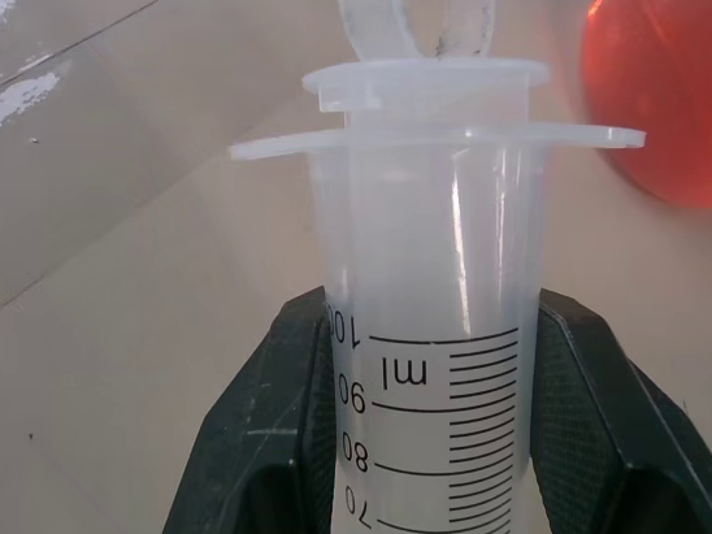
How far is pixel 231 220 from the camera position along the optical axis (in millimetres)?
123

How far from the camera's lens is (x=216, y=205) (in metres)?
0.12

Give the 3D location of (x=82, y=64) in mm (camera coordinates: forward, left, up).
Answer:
(127, 67, 50)

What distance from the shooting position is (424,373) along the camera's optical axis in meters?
0.07

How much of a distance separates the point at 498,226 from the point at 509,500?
0.153 feet

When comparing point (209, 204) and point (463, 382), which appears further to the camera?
point (209, 204)

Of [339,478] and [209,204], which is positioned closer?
[339,478]

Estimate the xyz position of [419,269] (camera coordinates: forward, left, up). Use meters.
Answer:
(0.073, -0.009, 0.000)

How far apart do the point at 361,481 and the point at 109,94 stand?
10.8cm

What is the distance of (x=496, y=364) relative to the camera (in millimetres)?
75

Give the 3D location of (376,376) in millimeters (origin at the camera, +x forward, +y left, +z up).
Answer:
(77, -3, -17)

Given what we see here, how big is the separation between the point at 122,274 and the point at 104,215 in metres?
0.01

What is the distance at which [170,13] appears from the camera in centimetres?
13.3

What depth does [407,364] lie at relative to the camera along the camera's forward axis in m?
0.07

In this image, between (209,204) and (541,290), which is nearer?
(541,290)

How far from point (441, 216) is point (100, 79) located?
100 mm

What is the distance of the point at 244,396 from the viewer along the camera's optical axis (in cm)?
6.8

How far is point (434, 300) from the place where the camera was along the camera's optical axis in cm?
7.3

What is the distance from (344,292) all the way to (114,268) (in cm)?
6.5

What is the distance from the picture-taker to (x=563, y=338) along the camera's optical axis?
7.3cm

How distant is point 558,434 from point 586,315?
19 millimetres
